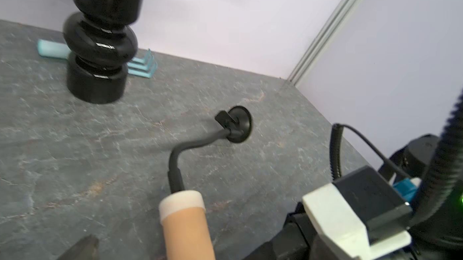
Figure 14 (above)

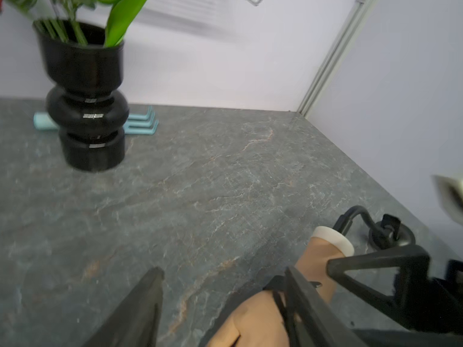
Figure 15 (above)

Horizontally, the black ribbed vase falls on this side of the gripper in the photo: left
